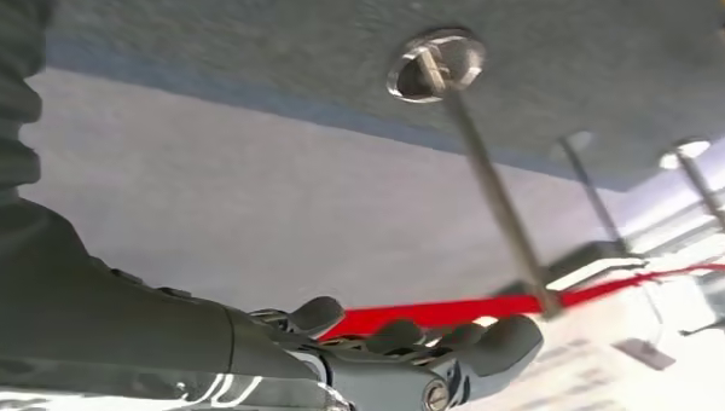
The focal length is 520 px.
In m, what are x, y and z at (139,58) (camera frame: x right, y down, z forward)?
(-0.587, -0.389, 1.427)

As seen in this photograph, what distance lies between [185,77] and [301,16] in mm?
378

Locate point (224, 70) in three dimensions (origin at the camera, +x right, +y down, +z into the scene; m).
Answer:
(-0.400, -0.393, 1.560)

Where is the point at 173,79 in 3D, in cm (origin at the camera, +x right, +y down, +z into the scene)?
(-53.3, -35.8, 152.4)

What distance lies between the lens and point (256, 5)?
4.572ft

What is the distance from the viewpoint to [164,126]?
168.2 cm

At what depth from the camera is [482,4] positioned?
5.385ft

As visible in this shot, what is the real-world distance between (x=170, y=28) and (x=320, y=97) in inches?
22.06

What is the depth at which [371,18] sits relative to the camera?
61.15 inches

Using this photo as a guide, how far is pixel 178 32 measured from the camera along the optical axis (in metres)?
1.39

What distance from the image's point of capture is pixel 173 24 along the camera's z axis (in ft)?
4.49

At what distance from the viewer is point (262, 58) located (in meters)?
1.57

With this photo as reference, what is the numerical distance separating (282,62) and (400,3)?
1.300 feet

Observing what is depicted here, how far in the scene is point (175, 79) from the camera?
5.014 feet

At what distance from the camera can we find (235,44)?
4.878 feet
